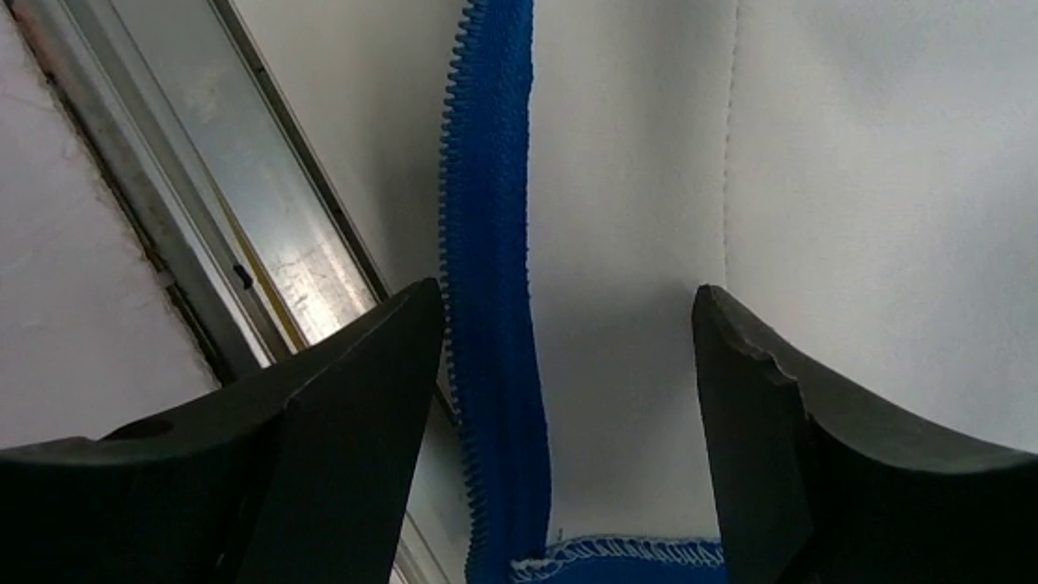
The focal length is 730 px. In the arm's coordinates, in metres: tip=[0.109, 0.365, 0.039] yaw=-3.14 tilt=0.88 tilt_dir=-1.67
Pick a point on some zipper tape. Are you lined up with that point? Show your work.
Zipper tape: at (489, 232)
Where the gripper would land if lowered straight down: (559, 292)
Offset right in the image ≈ -0.016 m
Offset up in the image ≈ 0.015 m
Image right, in the arm's axes = (cos(yaw), sin(yaw)) = (cos(-3.14), sin(-3.14)) = (-1.000, -0.002)
Image up, in the arm's axes = (-sin(yaw), cos(yaw)) = (0.002, -1.000)
Move = offset right * image right + offset up * image up = -0.016 * (-1.000, -0.002) + 0.015 * (0.002, -1.000) = (0.016, -0.015) m
New position = tip + move = (0.109, 0.365) + (0.016, -0.015) = (0.125, 0.350) m
Length of the move = sqrt(0.016^2 + (-0.015)^2) = 0.022 m
Lined up (within 0.02 m)? 0.022 >= 0.02, so no
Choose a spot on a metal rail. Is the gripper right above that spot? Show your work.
Metal rail: at (207, 139)
Where the gripper would land if lowered straight down: (559, 292)
Offset right in the image ≈ -0.078 m
Offset up in the image ≈ 0.034 m
Image right, in the arm's axes = (cos(yaw), sin(yaw)) = (cos(-3.14), sin(-3.14)) = (-1.000, -0.002)
Image up, in the arm's axes = (-sin(yaw), cos(yaw)) = (0.002, -1.000)
Move = offset right * image right + offset up * image up = -0.078 * (-1.000, -0.002) + 0.034 * (0.002, -1.000) = (0.078, -0.034) m
New position = tip + move = (0.109, 0.365) + (0.078, -0.034) = (0.187, 0.331) m
Length of the move = sqrt(0.078^2 + (-0.034)^2) = 0.085 m
Lined up (within 0.02 m)? 0.085 >= 0.02, so no
